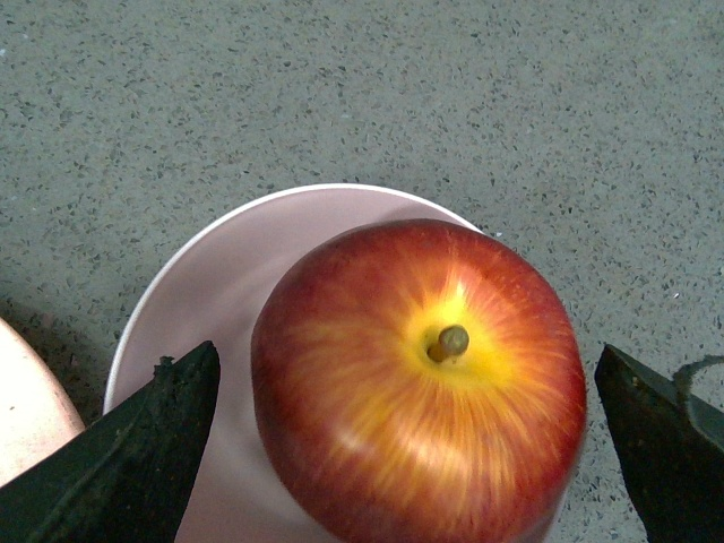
Relative to my fingertips, how far to the side is the plate located at column 209, row 293?
1: 5.4 cm to the left 2: 5.4 cm to the right
1: 5.4 cm to the left
What's the approach-axis offset to the plate located at column 209, row 293 from the fingertips?
1: 3.1 cm 2: 1.9 cm 3: 5.1 cm 4: 8.3 cm
1: 3.1 cm
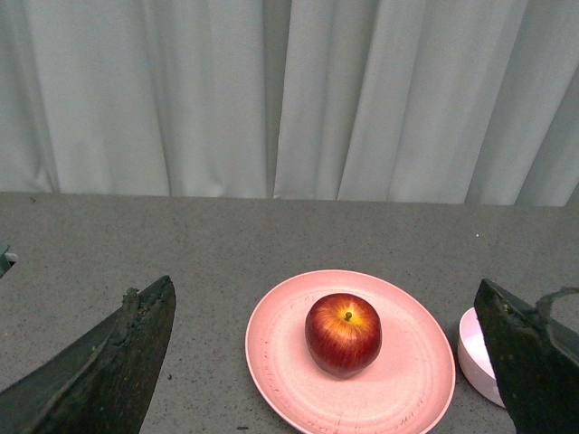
Relative to my fingertips, how far to the side is the plate located at column 401, row 395?
1: 10.5 cm to the right 2: 10.5 cm to the left
1: 10.5 cm to the right
What's the approach-axis offset to the plate located at column 401, row 395 from the fingertips?
1: 9.9 cm 2: 15.0 cm
2: 15.0 cm
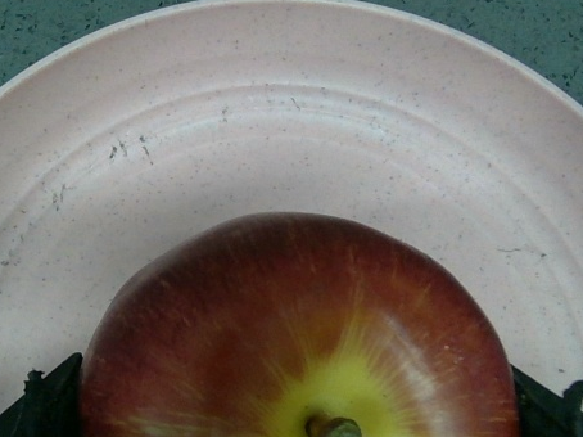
Relative to my fingertips, how far to the side is the plate located at column 184, row 118?
1: 2.6 cm to the left 2: 2.6 cm to the right
1: 2.6 cm to the left
What's the approach-axis offset to the plate located at column 184, row 118 from the fingertips?
1: 4.4 cm 2: 7.7 cm 3: 2.5 cm 4: 13.4 cm
2: 7.7 cm
